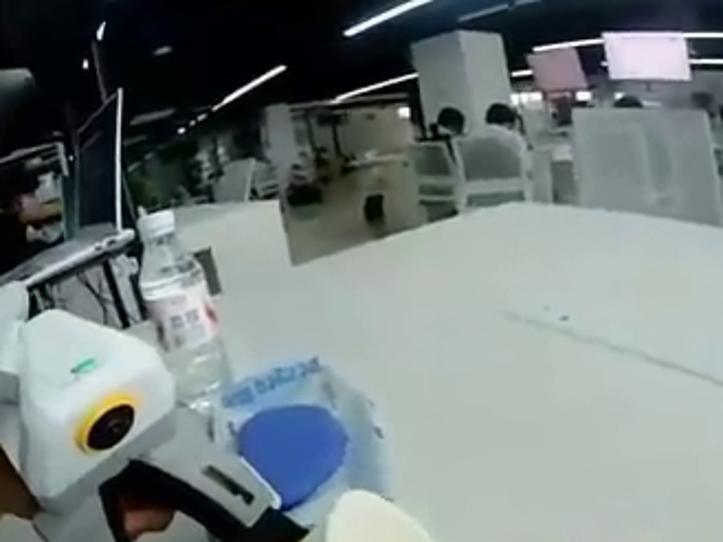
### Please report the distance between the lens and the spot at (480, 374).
Approx. 37.9 centimeters

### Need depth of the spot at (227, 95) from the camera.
Approx. 512.5 centimeters

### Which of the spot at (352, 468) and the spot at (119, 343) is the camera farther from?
The spot at (352, 468)

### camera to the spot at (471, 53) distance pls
Approx. 474.7 centimeters

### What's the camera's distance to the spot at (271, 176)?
Approx. 521.2 centimeters

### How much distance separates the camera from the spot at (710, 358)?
Approx. 32.5 centimeters

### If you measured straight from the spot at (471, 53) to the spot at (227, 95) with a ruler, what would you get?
Approx. 282.1 centimeters

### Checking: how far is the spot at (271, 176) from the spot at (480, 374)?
Approx. 509.8 centimeters

